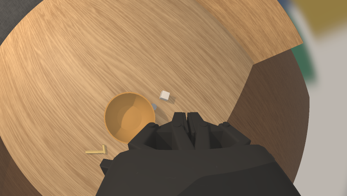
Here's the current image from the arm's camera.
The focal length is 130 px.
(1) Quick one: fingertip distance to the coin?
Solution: roughly 24.2 cm
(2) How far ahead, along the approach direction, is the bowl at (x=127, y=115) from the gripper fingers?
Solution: The bowl: 18.6 cm.
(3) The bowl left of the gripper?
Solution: Yes
